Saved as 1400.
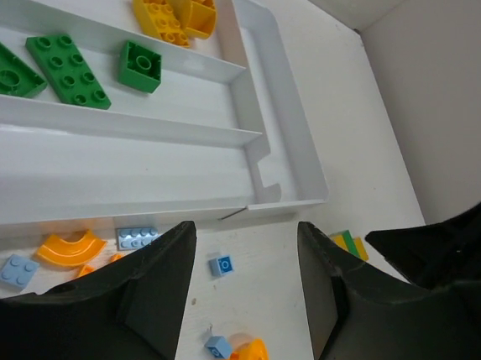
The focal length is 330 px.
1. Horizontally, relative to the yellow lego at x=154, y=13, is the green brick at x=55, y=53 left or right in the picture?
left
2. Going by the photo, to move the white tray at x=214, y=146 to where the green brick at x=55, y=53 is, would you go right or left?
left
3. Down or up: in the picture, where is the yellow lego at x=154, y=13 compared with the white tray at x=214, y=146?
up
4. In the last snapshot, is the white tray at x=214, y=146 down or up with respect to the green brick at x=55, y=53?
down
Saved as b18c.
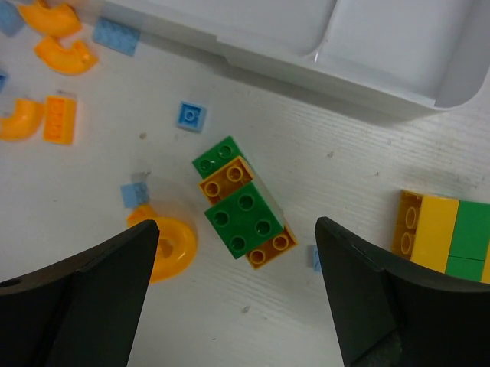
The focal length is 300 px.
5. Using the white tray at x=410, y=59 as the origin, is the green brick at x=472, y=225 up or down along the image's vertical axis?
down
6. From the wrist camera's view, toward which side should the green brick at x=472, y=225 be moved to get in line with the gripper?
left
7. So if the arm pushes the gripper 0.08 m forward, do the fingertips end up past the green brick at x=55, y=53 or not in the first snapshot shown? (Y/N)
N
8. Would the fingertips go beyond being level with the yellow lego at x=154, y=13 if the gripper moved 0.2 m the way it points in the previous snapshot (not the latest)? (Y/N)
N
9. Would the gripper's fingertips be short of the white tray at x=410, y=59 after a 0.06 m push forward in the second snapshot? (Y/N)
Y
